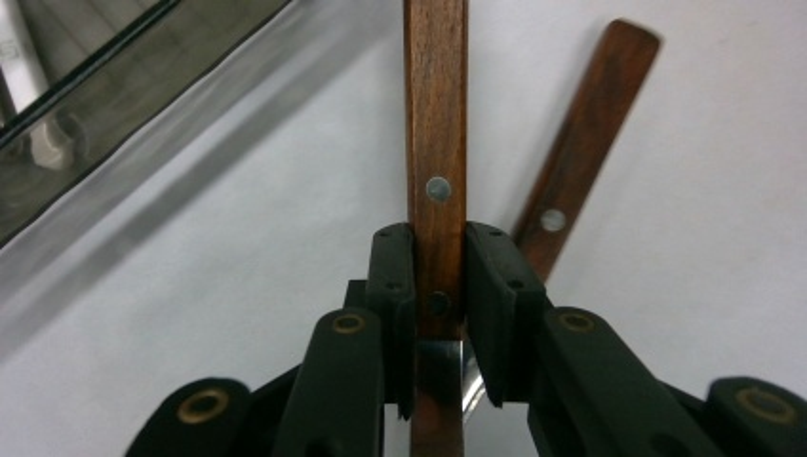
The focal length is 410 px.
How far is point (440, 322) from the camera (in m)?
0.088
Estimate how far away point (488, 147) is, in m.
0.122
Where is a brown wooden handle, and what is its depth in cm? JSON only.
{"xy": [629, 44], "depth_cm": 11.4}
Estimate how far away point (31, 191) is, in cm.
10.4
